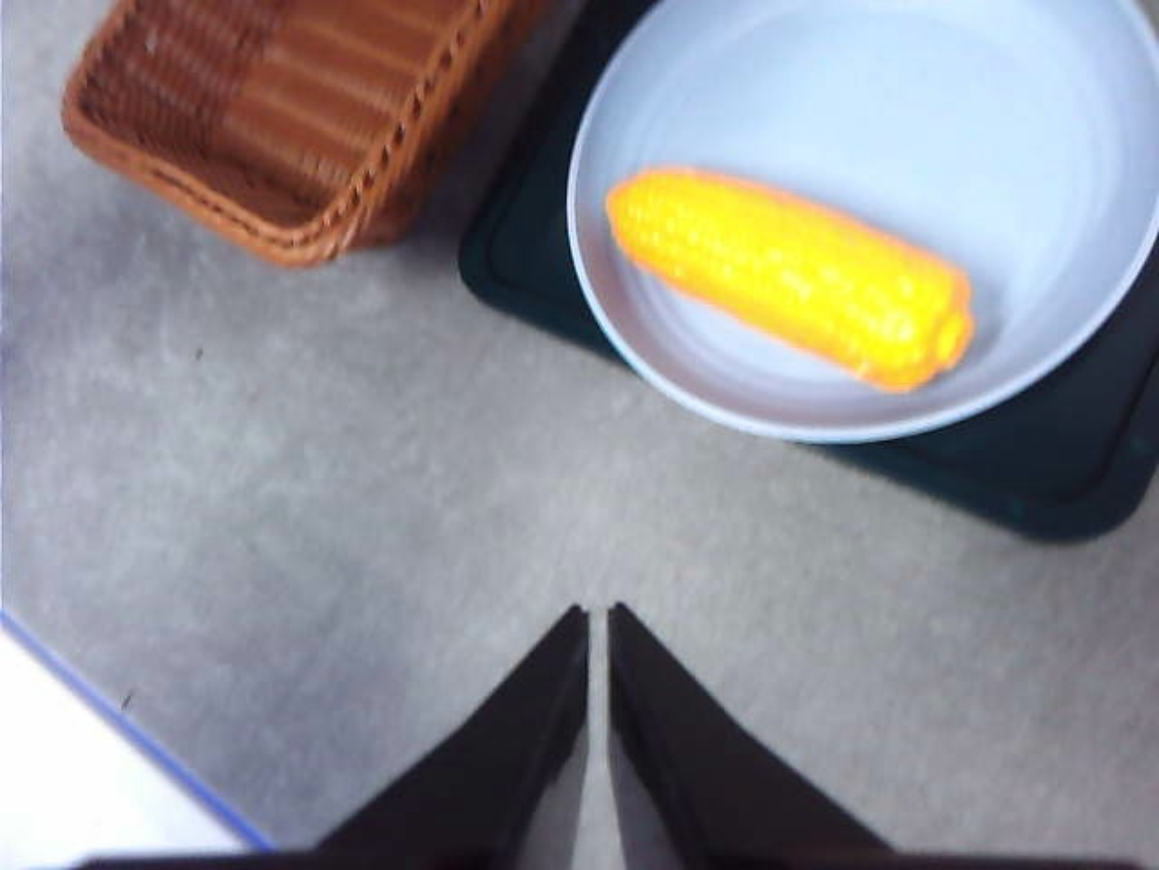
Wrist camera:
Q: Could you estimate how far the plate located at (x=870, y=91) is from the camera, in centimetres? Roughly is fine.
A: Estimated at 31 cm.
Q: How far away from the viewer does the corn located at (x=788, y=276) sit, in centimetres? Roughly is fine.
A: It's 26 cm away.
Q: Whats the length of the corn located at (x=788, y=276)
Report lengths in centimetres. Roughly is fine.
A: I make the corn located at (x=788, y=276) about 13 cm.
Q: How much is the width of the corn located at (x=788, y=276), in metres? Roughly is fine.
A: I'd put it at 0.04 m.
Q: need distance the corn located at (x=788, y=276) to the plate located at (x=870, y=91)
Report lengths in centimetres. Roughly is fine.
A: I get 10 cm.
